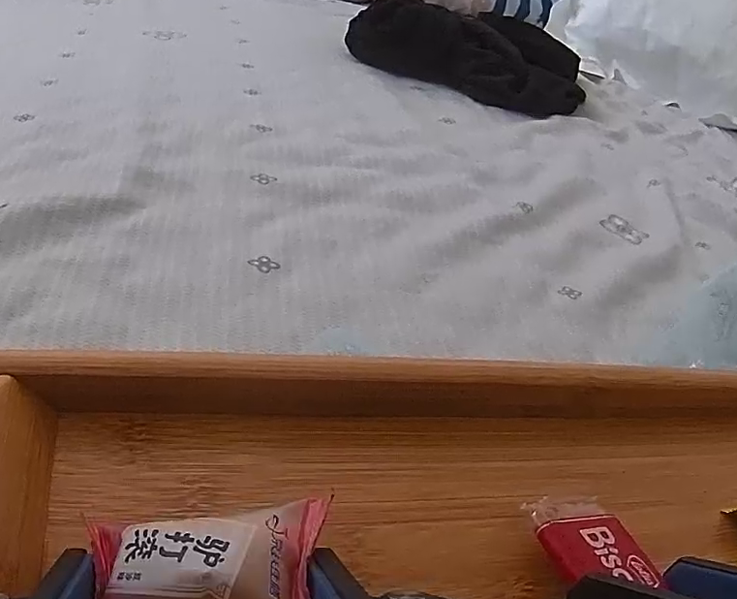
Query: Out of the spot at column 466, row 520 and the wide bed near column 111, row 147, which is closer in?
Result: The spot at column 466, row 520
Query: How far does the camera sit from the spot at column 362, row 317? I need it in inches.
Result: 11.9 inches
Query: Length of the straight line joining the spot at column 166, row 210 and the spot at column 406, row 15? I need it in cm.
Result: 41.6 centimetres
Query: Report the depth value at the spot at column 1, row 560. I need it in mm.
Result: 148 millimetres
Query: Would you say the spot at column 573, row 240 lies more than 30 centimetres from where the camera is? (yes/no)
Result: Yes
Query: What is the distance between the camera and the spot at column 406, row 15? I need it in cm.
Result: 65.7 centimetres
